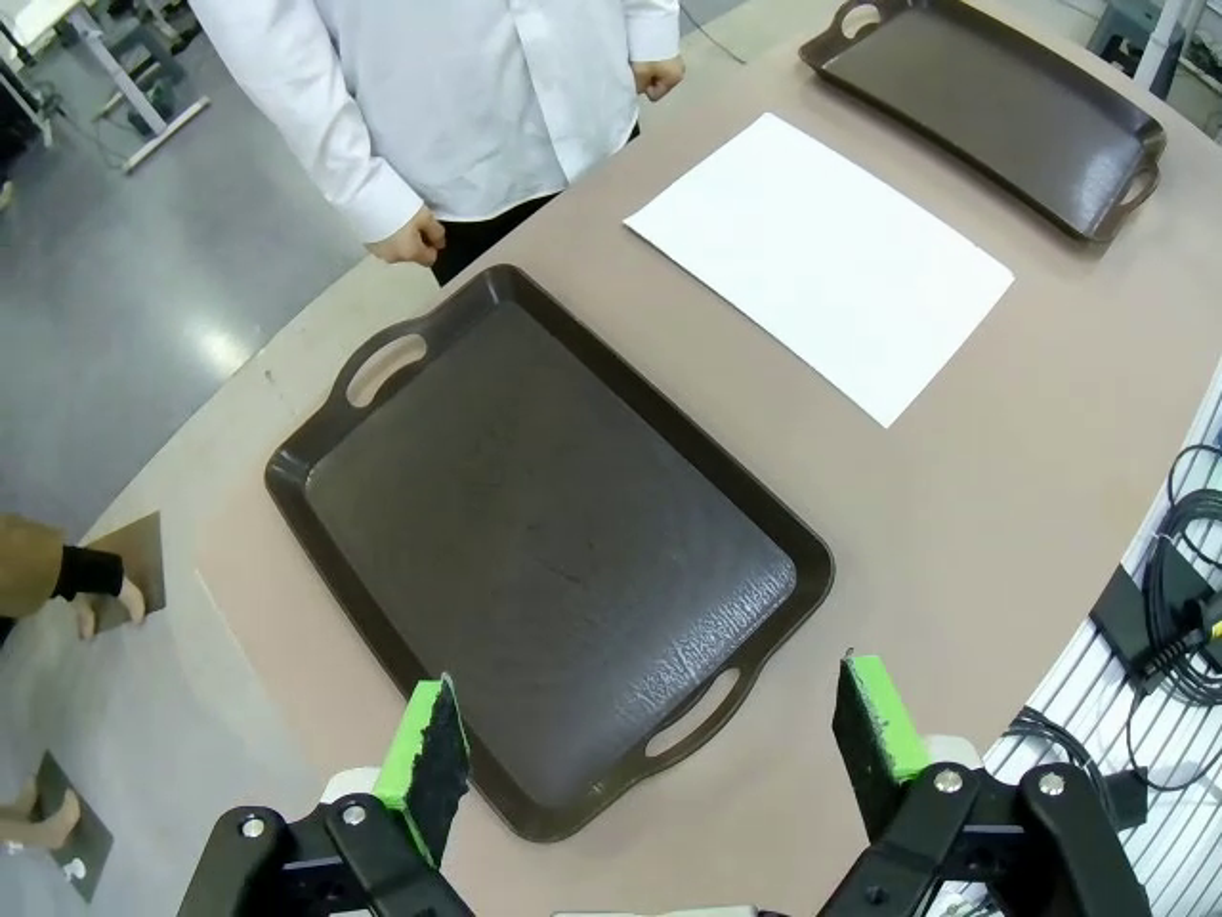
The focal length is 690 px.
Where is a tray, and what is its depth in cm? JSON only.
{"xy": [524, 526], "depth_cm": 52.0}
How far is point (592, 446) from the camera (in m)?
0.536
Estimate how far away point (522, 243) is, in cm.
62.5
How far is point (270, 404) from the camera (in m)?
1.671
